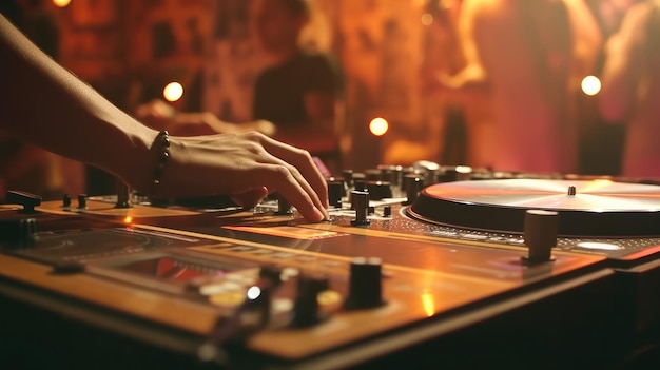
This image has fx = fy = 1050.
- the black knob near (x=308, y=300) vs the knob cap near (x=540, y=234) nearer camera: The black knob.
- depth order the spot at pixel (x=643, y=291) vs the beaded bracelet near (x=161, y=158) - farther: The beaded bracelet near (x=161, y=158).
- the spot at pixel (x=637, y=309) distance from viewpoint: 73.3 cm.
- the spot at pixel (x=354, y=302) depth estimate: 61.9 cm.
